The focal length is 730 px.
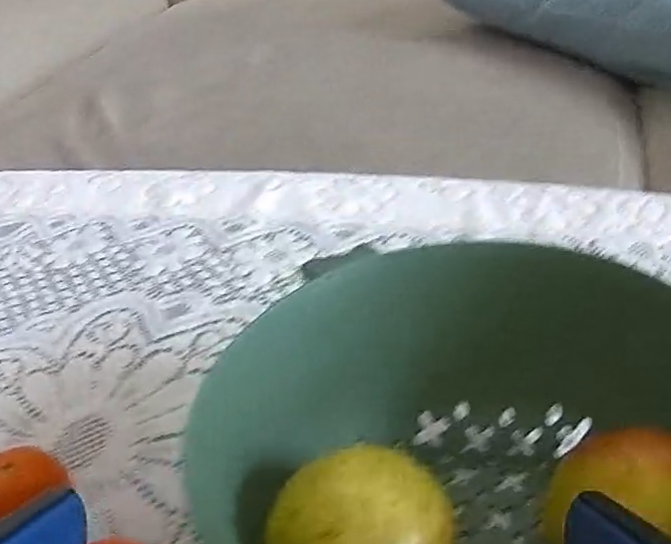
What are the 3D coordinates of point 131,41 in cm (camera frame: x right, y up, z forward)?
(-27.1, 31.1, 94.3)

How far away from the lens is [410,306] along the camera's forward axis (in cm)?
30.4

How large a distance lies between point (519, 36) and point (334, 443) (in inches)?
22.25

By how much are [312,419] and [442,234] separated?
0.669 feet

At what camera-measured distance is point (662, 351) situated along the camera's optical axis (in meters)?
0.267

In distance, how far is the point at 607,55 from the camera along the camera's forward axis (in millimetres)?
661

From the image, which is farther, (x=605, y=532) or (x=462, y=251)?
(x=462, y=251)

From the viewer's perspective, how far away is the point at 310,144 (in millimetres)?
611

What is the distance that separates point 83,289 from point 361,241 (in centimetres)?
18.0

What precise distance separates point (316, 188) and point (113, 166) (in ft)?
0.705

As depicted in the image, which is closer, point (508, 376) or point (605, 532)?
point (605, 532)

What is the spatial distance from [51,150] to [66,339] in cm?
34.2

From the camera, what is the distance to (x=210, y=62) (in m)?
0.780

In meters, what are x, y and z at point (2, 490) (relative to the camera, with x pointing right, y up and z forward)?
(-0.137, -0.088, 0.277)

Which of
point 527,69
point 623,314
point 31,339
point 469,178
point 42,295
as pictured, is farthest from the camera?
point 527,69

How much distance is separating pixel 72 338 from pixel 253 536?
8.66 inches

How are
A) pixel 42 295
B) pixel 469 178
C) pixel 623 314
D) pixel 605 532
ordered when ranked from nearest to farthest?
pixel 605 532 < pixel 623 314 < pixel 42 295 < pixel 469 178

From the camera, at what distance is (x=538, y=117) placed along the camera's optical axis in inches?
24.48

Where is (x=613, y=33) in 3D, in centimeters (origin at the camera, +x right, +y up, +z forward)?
(25.7, 22.4, 63.7)

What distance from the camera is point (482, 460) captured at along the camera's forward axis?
1.018 ft

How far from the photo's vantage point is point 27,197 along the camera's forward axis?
0.587 metres

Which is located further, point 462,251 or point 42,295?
point 42,295

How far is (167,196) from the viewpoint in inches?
21.85
